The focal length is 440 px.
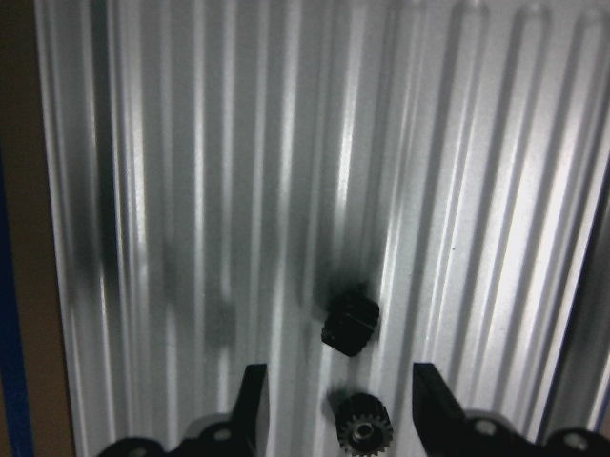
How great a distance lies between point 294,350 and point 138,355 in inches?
2.41

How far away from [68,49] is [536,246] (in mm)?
176

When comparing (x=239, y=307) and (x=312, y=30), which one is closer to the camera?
(x=312, y=30)

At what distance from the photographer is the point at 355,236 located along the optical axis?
163 millimetres

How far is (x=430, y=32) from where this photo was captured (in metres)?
0.144

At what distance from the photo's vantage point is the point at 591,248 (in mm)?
166

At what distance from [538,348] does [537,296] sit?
0.023 m

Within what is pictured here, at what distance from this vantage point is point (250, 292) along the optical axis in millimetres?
168

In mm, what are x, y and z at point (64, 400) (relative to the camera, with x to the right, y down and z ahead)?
(-99, 70, 180)

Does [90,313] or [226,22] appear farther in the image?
[90,313]

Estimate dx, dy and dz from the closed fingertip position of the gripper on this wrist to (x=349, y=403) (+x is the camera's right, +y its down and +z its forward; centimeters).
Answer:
(0.5, 1.3, 1.9)

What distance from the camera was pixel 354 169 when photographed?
156mm

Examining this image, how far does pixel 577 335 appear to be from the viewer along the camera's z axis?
175 mm

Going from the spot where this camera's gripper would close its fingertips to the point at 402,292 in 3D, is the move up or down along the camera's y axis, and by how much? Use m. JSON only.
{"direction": "up", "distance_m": 0.033}

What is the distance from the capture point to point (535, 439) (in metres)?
0.189

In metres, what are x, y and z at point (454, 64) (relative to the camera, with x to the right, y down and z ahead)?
(0.049, -0.054, 0.147)

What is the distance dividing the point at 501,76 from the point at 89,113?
0.139 meters

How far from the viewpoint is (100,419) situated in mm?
181

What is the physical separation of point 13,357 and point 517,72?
0.214m

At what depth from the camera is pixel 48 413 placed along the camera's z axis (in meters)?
0.182

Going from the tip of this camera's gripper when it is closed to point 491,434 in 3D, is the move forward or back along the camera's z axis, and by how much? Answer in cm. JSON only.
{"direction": "back", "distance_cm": 5.3}

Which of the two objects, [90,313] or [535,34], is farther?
[90,313]

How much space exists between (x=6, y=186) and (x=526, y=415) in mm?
221

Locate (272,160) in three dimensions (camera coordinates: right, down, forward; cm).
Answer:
(-1.2, -2.4, 15.4)

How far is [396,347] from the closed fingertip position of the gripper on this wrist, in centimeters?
3.0
